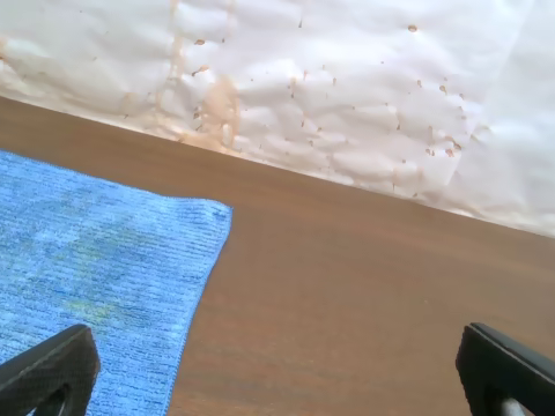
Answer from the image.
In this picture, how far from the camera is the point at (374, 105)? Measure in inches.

22.6

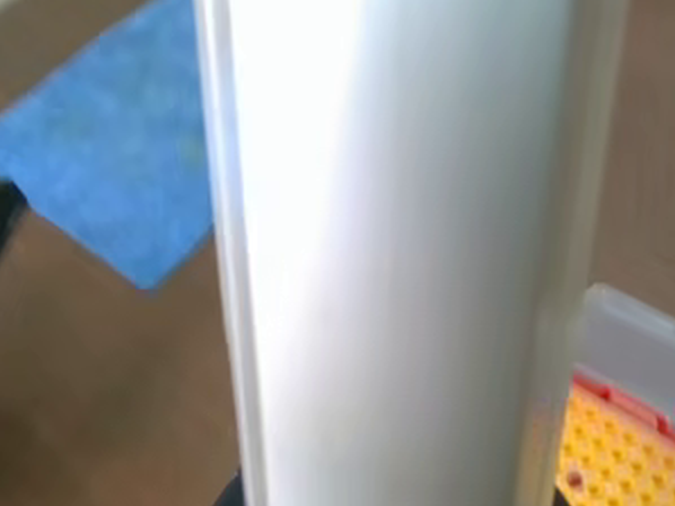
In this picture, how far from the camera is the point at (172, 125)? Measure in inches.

24.3

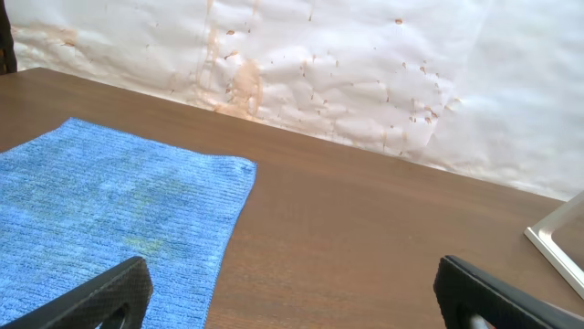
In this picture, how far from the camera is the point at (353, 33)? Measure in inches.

21.1

